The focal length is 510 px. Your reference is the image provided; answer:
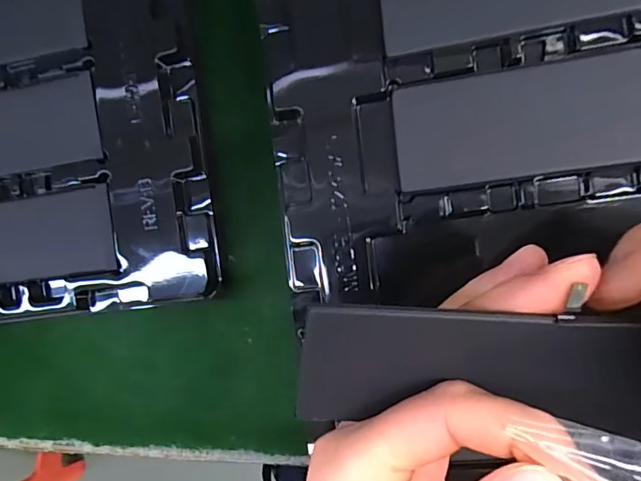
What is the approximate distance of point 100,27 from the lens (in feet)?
0.919

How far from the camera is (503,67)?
0.238m

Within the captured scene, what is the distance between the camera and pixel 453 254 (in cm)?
23.7

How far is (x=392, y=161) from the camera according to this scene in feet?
0.789

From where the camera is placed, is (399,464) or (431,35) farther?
(431,35)

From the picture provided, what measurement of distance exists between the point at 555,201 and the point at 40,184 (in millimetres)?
272

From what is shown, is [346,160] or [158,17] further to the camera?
[158,17]

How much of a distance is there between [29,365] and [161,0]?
23.6 cm

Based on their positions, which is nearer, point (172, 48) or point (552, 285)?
point (552, 285)

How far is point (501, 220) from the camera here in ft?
0.776

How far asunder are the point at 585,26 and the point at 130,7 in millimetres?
221

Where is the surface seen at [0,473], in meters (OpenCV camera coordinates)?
(-0.694, 0.505, 1.016)

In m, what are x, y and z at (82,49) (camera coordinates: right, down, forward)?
(-0.131, -0.104, 0.281)

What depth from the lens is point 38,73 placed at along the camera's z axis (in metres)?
0.286

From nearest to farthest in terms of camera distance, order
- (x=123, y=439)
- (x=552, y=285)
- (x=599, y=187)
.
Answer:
(x=552, y=285) → (x=599, y=187) → (x=123, y=439)

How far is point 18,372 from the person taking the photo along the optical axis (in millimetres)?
314

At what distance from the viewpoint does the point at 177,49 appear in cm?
27.4

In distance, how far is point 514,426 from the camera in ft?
0.424

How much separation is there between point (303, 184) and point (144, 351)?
5.65 inches

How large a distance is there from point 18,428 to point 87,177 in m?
0.175

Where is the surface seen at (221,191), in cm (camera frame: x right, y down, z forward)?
(-6.0, -2.8, 30.4)

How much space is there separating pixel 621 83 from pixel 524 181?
5.5 centimetres

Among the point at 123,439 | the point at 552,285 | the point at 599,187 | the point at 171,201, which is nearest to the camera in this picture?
the point at 552,285
